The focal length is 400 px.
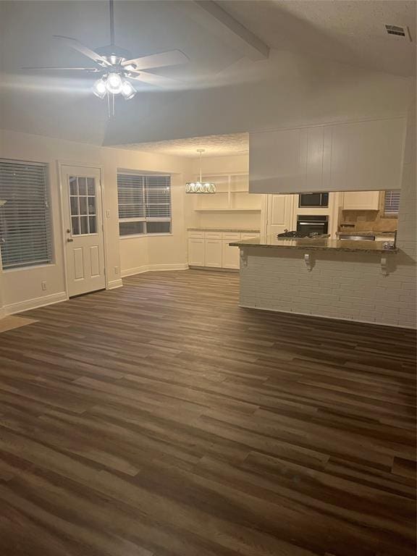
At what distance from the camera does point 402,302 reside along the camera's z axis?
4715 mm

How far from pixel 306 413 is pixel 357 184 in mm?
3092

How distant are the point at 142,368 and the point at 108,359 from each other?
44 cm

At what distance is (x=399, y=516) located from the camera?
1893 mm

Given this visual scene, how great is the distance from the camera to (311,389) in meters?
3.16

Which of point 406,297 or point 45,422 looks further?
point 406,297

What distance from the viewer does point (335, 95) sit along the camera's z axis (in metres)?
4.76

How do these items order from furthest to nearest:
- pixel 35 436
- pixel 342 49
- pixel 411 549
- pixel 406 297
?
1. pixel 406 297
2. pixel 342 49
3. pixel 35 436
4. pixel 411 549

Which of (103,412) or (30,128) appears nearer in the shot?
(103,412)

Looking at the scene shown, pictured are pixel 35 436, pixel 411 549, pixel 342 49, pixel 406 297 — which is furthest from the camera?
pixel 406 297

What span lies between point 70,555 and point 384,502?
1.50 m

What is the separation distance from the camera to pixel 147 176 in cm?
852

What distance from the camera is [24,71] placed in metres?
4.44

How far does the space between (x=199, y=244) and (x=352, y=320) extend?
4471 mm

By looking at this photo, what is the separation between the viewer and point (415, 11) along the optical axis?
253 cm

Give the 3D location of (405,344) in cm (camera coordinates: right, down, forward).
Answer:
(210, 70, 420)

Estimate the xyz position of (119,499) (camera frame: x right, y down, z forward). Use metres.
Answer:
(-0.45, 1.12, 2.00)

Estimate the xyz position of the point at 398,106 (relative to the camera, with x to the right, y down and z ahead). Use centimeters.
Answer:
(213, -192, 443)

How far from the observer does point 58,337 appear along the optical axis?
4500mm

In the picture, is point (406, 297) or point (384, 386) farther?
point (406, 297)

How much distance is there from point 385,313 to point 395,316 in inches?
4.6

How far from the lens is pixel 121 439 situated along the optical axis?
2.51 m

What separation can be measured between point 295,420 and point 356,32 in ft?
10.2
